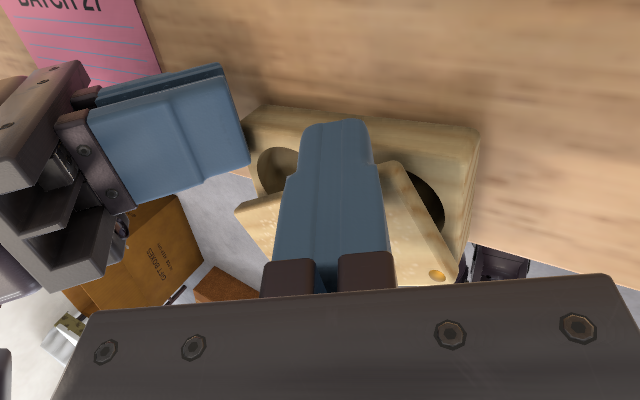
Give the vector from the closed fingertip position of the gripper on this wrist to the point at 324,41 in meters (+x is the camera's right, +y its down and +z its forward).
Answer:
(-0.006, -0.048, 0.015)

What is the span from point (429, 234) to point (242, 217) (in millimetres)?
97

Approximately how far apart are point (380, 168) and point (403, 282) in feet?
0.182

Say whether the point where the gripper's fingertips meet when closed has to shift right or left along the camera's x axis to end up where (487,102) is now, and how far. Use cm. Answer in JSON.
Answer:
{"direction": "right", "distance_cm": 4.8}

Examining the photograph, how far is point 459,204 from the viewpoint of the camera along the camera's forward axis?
5.34 inches

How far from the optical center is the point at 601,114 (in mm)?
115

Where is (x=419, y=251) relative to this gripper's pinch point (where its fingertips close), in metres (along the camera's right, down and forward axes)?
(0.030, 0.031, 0.016)

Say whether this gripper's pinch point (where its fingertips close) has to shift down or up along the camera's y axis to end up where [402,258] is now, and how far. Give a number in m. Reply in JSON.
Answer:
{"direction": "down", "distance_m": 0.035}

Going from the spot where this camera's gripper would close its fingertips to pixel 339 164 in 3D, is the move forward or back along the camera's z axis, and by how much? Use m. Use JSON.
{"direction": "back", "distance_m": 0.028}

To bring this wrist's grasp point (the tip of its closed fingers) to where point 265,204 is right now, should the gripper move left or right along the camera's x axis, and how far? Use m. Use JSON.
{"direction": "left", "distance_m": 0.033}

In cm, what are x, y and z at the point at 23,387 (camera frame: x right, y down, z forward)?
(-358.5, 226.7, 467.2)

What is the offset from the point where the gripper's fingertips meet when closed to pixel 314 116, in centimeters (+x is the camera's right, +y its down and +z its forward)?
(-1.0, -2.4, 3.2)

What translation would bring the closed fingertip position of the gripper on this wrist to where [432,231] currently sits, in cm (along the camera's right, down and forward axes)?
(3.3, 2.3, 1.2)

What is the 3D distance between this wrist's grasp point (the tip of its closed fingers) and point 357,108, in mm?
38

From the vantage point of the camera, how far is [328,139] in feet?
0.365

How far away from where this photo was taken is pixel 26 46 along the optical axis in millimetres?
253

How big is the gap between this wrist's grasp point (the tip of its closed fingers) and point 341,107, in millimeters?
41

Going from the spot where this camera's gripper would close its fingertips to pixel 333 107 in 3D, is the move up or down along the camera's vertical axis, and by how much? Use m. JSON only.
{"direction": "up", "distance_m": 0.027}

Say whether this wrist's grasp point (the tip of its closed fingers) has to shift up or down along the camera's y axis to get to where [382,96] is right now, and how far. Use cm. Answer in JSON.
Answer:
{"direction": "up", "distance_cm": 2.8}
